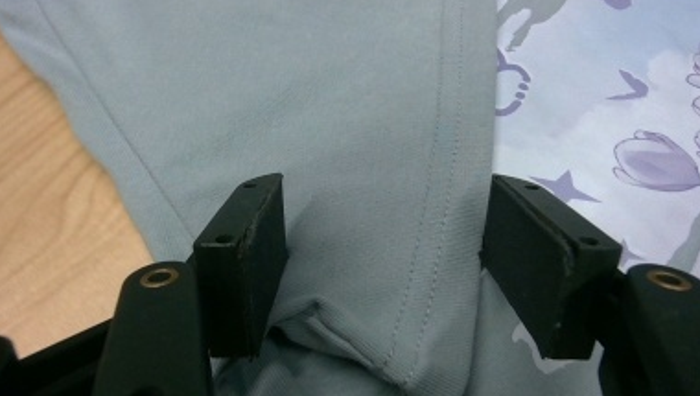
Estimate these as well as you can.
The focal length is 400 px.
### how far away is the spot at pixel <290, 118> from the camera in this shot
approximately 11.3 cm

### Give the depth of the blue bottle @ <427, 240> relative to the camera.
I can't find the blue bottle in this picture.

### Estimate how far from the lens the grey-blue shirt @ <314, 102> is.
approximately 11.5 cm

